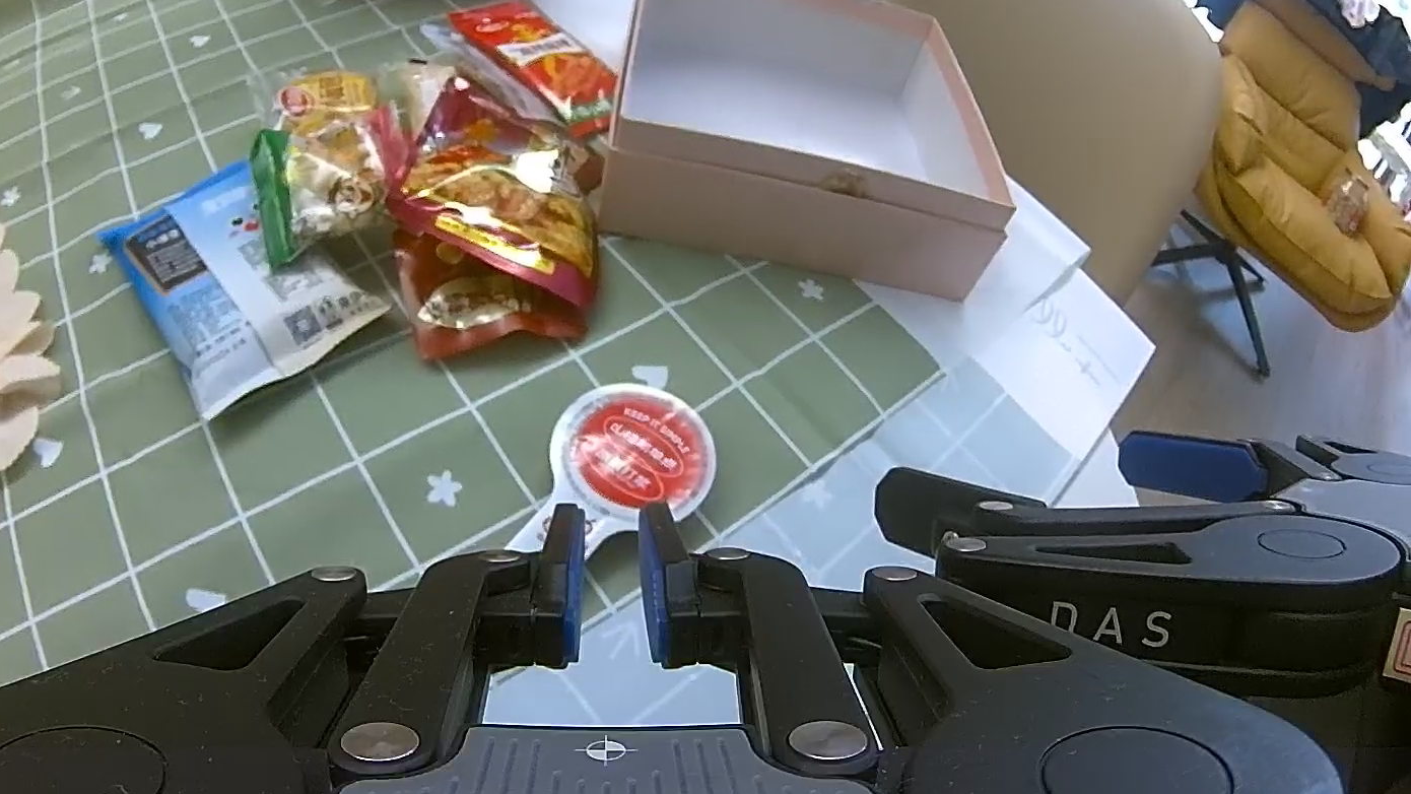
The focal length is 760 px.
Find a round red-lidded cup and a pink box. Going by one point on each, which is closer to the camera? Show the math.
Round red-lidded cup: at (631, 450), depth ≈ 28.3 cm
Pink box: at (804, 196), depth ≈ 33.3 cm
Comparison: 28.3 < 33.3
Closer to the camera: round red-lidded cup
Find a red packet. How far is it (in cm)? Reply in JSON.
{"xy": [540, 59], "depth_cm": 44.1}
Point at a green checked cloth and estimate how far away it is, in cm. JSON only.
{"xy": [79, 307], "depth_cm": 30.4}
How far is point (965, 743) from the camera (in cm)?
5.6
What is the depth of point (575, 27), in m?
0.491
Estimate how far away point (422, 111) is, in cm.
36.9
